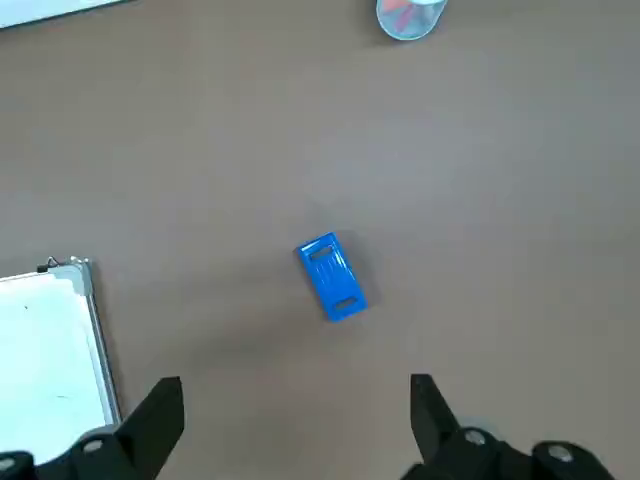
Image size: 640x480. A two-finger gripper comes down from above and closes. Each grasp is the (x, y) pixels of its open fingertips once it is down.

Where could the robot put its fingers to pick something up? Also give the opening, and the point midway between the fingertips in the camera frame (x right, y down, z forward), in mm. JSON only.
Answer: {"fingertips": [[308, 285], [358, 263]], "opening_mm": 72, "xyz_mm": [16, 44, 516]}

